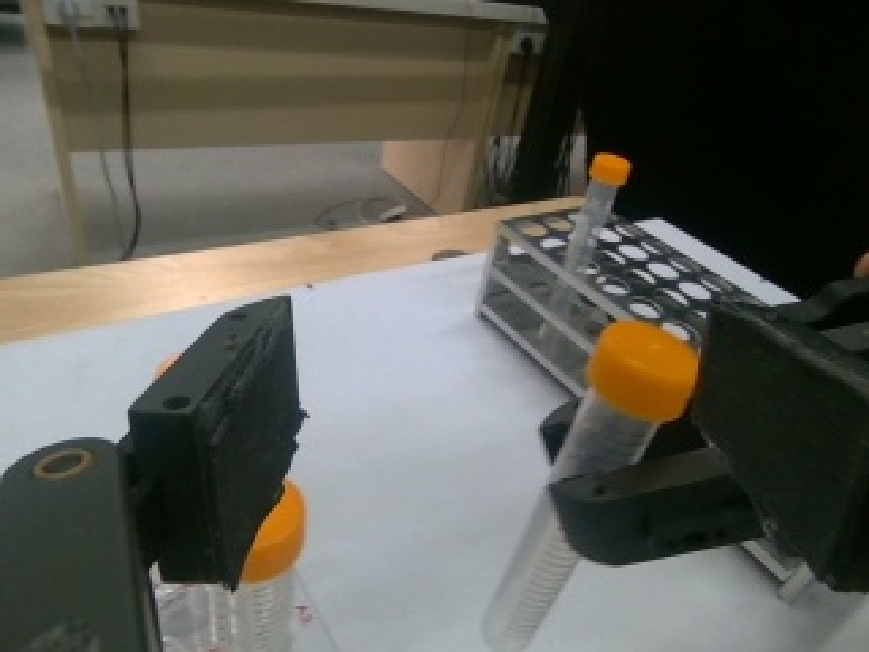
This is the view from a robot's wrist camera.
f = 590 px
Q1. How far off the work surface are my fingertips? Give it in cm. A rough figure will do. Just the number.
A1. 16

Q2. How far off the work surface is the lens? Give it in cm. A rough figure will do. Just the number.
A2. 23

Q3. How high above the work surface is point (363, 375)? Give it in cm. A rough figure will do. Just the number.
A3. 0

